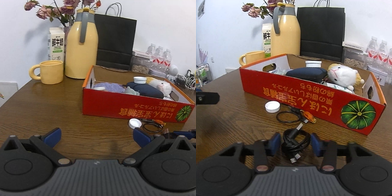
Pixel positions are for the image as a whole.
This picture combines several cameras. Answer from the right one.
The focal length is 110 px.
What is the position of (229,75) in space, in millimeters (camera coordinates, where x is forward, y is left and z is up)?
(444, 294, 109)

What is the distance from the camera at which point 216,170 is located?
41 millimetres

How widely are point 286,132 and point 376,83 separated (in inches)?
9.00

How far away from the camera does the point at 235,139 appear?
6.25 inches

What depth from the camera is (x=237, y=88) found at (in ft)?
1.049

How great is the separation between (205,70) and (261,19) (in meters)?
1.252

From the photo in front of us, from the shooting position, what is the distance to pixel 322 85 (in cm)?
17.1

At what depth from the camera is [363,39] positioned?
46.8 centimetres

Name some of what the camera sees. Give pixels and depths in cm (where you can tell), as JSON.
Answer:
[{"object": "plush sheep", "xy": [342, 73], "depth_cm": 21.7}, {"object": "dark blue pouch", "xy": [306, 72], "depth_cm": 21.2}, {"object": "white jar", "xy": [313, 63], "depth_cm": 26.6}, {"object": "white cap", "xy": [272, 106], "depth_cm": 22.4}, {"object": "red cardboard box", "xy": [310, 96], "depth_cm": 19.2}, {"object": "coiled black USB cable", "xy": [294, 140]}]

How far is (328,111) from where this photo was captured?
0.188 m

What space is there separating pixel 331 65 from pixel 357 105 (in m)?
0.169

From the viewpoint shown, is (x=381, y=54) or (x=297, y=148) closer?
(x=297, y=148)

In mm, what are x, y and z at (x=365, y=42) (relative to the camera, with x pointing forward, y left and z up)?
(472, -385, 316)

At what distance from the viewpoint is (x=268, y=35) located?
0.543m

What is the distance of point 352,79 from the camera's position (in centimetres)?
21.3

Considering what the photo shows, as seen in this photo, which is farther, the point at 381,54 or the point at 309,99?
the point at 381,54

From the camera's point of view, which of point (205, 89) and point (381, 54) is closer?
point (205, 89)

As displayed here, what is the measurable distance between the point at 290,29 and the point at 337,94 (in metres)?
0.387
